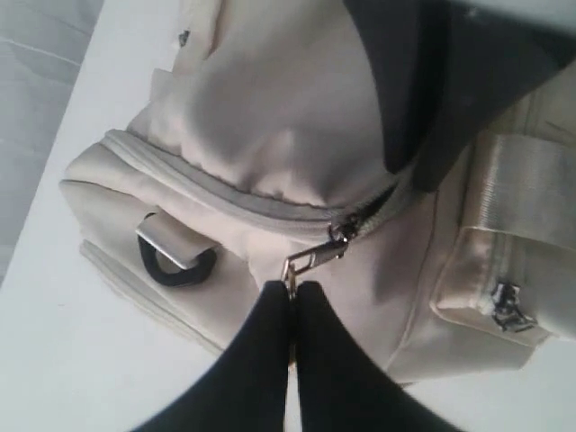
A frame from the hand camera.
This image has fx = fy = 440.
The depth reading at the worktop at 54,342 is 56.9 centimeters.
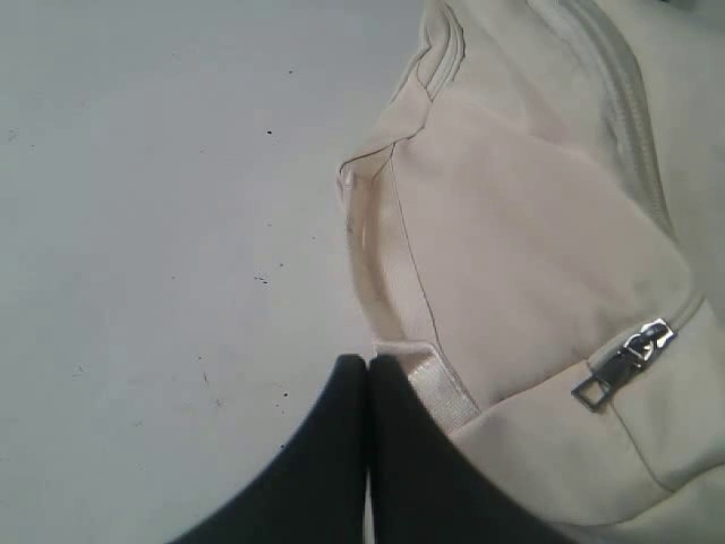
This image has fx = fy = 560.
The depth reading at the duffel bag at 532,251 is 22.3 centimeters.
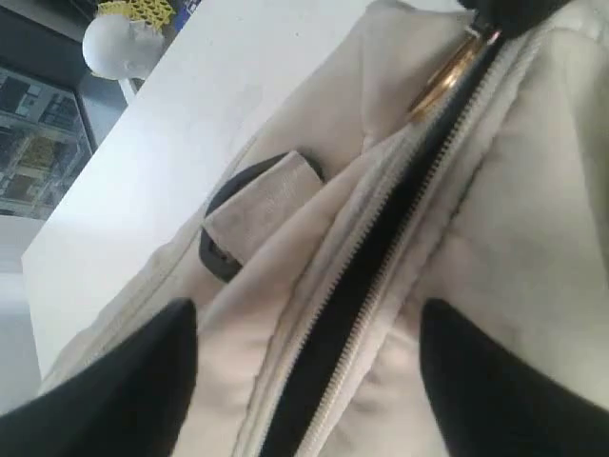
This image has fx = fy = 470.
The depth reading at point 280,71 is 38.8 centimeters.
